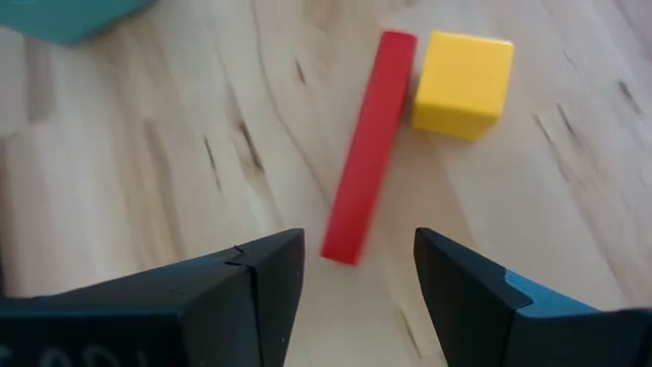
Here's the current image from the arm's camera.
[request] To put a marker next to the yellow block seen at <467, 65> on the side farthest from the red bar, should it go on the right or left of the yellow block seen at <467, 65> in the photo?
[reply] right
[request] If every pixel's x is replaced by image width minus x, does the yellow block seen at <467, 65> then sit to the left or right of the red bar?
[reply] left
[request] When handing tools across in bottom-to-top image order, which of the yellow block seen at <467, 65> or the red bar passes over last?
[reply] the yellow block
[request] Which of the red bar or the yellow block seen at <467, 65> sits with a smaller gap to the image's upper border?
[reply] the yellow block
